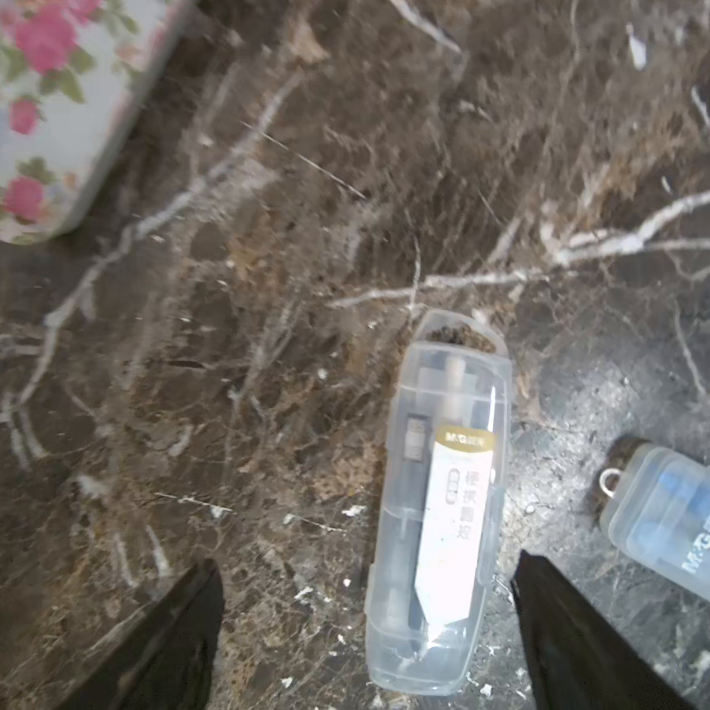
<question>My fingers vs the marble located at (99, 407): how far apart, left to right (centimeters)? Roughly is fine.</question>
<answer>Around 12 centimeters left.</answer>
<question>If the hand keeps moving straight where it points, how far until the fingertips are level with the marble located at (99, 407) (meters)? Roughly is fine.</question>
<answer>It's 0.08 meters.</answer>
